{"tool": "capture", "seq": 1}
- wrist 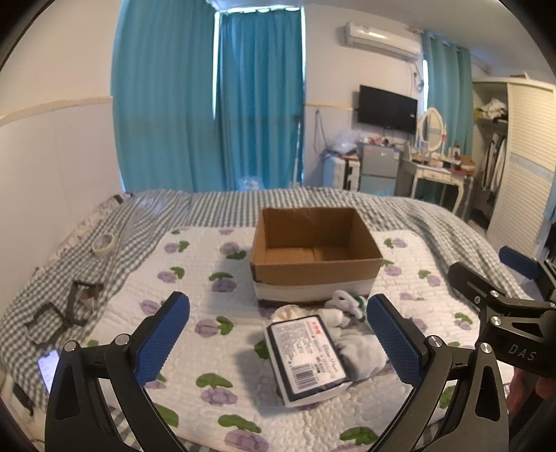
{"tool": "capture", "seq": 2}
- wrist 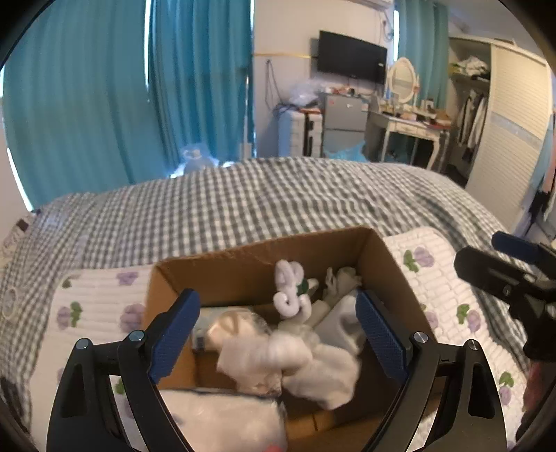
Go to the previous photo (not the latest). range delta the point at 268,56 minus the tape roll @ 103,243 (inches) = 46.3
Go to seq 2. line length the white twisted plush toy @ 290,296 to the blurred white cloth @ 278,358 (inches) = 2.3
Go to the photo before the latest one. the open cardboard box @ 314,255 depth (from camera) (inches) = 19.7
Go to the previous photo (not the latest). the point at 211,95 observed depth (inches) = 69.8
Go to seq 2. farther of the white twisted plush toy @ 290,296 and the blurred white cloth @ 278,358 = white twisted plush toy
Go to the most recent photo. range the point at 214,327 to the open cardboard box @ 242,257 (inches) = 2.9
